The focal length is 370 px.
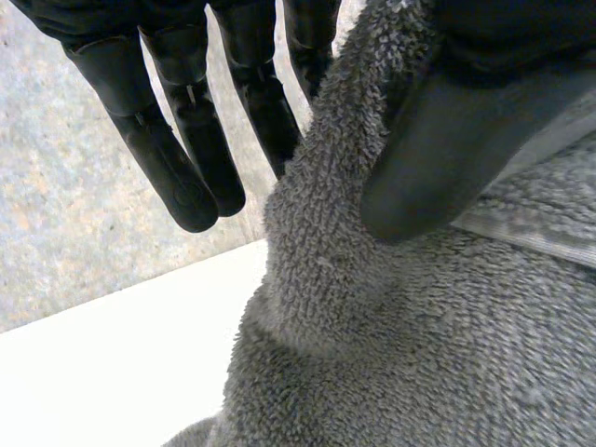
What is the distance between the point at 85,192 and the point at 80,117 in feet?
0.356

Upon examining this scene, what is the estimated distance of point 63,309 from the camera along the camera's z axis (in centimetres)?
55.6

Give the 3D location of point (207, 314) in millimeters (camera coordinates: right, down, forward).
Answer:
(-106, 102, 422)

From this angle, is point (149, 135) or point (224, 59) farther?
point (224, 59)

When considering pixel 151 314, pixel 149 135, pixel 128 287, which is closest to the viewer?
pixel 149 135

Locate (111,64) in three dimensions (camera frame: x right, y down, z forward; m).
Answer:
(-0.055, -0.048, 0.107)

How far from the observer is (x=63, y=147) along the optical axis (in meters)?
0.526

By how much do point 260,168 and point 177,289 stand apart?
254mm

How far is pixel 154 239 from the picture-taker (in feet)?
1.957

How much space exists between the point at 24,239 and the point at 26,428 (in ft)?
1.060

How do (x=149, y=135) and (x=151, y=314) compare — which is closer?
(x=149, y=135)

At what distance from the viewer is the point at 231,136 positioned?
0.622 metres

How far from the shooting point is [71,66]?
513 mm

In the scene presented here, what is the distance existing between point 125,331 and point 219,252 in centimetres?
24.0

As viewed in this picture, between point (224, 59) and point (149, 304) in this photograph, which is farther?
point (224, 59)

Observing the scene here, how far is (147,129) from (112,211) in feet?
1.660

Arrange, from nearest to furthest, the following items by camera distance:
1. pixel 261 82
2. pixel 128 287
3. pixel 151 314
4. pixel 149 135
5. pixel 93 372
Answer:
pixel 149 135 < pixel 261 82 < pixel 93 372 < pixel 151 314 < pixel 128 287

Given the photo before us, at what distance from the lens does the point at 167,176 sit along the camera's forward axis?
0.391 feet

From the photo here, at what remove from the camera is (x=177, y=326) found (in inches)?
16.04

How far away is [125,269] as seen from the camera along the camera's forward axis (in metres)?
0.585

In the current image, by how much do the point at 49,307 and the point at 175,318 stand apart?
0.263m

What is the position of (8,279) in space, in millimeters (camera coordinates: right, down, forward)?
(-418, 77, 522)

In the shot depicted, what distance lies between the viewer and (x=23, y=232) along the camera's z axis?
1.711ft
